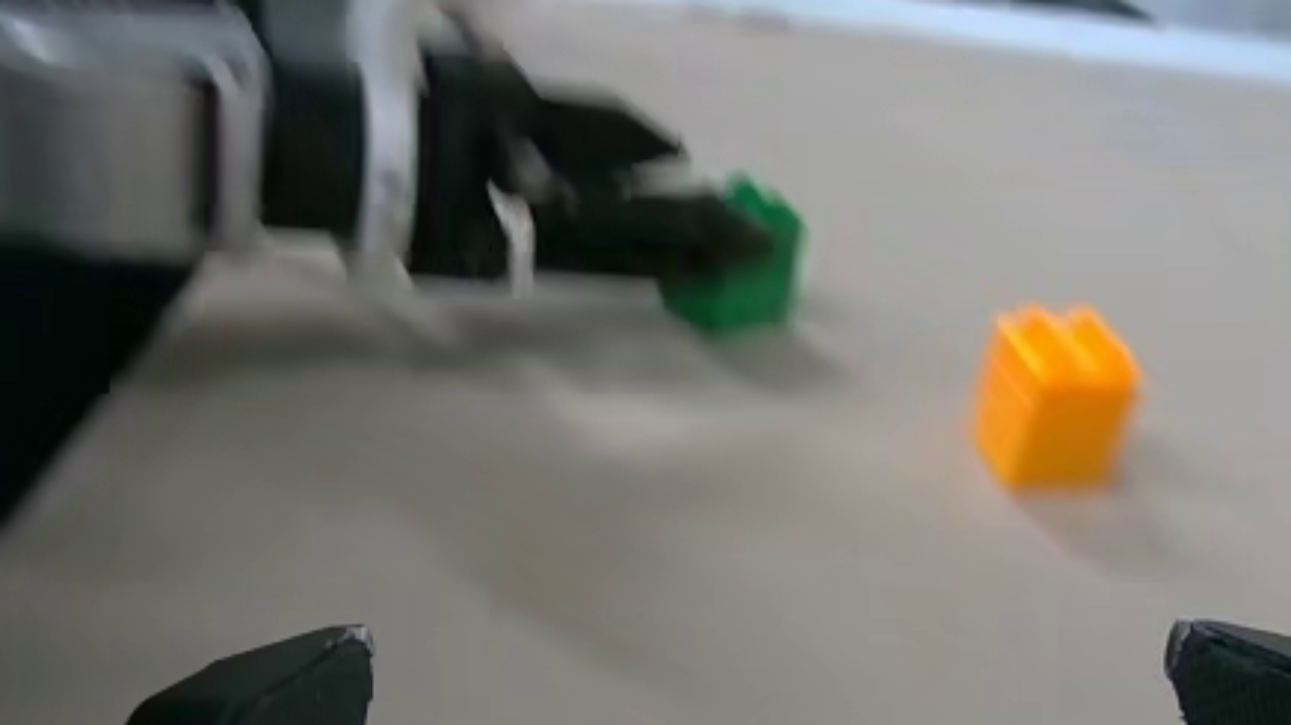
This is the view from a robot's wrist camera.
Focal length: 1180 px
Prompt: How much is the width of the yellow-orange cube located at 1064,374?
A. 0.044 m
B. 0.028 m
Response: A

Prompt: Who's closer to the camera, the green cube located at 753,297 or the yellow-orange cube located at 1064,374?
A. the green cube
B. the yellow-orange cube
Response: B

